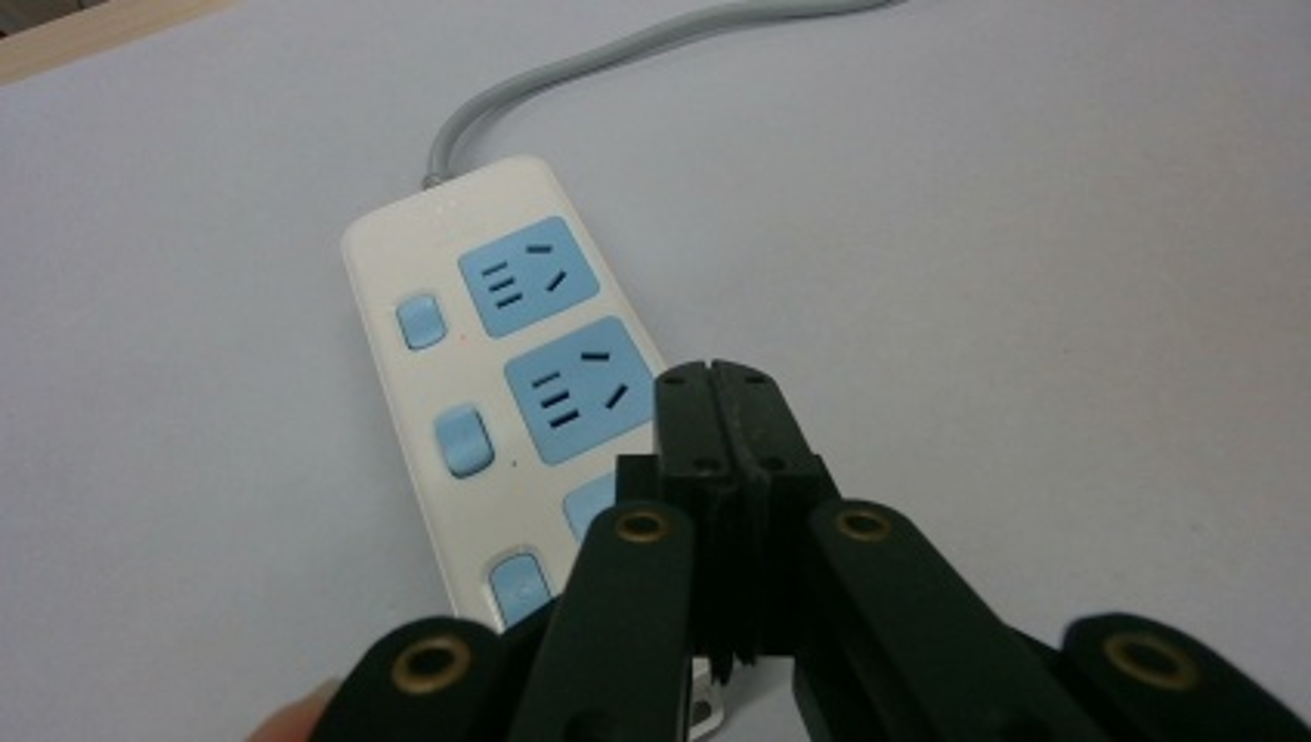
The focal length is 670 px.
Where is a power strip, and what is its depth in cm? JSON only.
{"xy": [517, 357], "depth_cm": 18.2}
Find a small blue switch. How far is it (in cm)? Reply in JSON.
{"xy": [462, 434], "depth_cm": 17.1}
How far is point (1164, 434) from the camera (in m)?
0.190
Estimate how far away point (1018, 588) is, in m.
0.172
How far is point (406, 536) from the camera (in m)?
0.189
